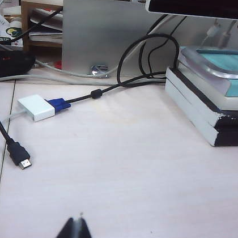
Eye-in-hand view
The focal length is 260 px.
How far is point (x=154, y=212) located from point (x=5, y=198), in inches? A rough figure will do. Reply in plain English.
Answer: The actual distance between point (x=154, y=212) and point (x=5, y=198) is close to 7 in.
Does the camera see point (x=170, y=195) from a shorter distance than point (x=128, y=221)?
Answer: no
Can you tell how far the black plug at (x=20, y=155) is from the camera, in inches? A rough figure will do. Reply in plain English.
Answer: Seen from the camera, the black plug at (x=20, y=155) lies at a depth of 13 in.
Can you measure the black plug at (x=20, y=155) to point (x=88, y=53), in inches? A rough figure will do. Reply in plain English.
Answer: The actual distance between the black plug at (x=20, y=155) and point (x=88, y=53) is close to 13 in.
As seen in the photo, which lies farther from the camera: point (x=5, y=198) or point (x=102, y=169)? Reply in plain English.
Answer: Between point (x=5, y=198) and point (x=102, y=169), the more distant from the lens is point (x=102, y=169).
how far point (x=181, y=6) from point (x=102, y=169)
Measure in inches. A rough figure will do. Reply in plain English.
Answer: distance from point (x=181, y=6) to point (x=102, y=169) is roughly 11 in
Is point (x=154, y=212) at less than 20 in from the camera?
Answer: yes
